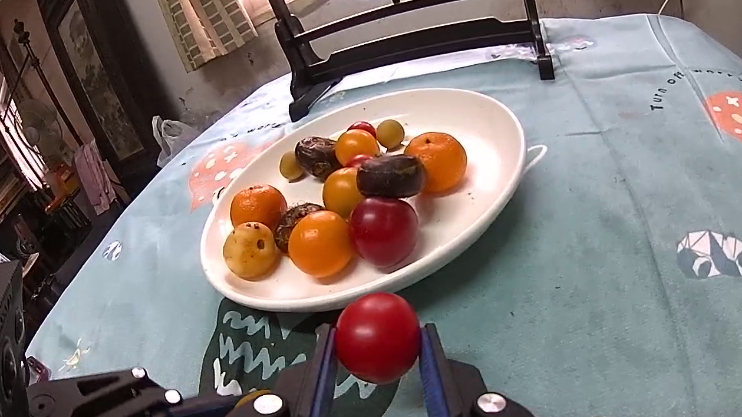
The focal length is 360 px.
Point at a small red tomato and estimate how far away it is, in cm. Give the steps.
Position in the image: (377, 331)
Edges: (377, 293), (377, 383)
Span in pixels = 383 − 293 = 90 px
Real span ≈ 3.0 cm
Distance from the camera = focal length × real span ÷ span in pixels = 360 × 3.0 ÷ 90 = 12.0 cm
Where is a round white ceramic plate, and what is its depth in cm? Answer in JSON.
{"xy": [455, 217], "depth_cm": 22.3}
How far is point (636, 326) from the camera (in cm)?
13.4
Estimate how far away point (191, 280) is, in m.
0.28
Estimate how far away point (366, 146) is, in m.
0.28
